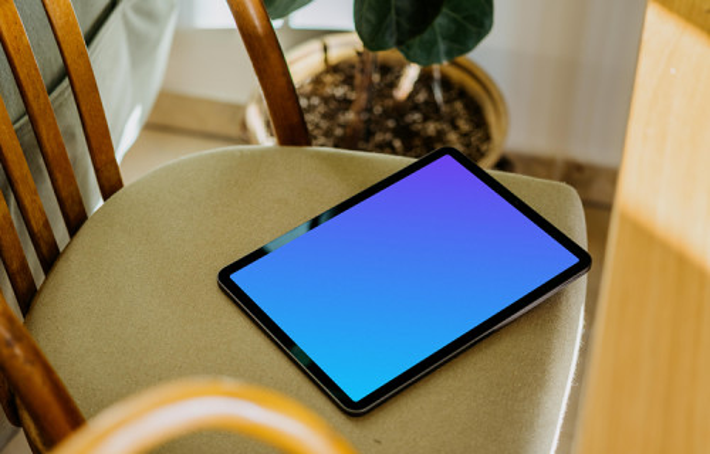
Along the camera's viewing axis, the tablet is 1.042 m out.
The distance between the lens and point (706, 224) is 0.928 m.
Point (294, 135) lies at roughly 1.183 m from the camera.
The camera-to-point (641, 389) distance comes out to 0.858 m.
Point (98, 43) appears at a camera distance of 1.300 m.
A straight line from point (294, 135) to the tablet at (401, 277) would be 0.211 m long.
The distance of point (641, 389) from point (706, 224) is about 0.145 m.
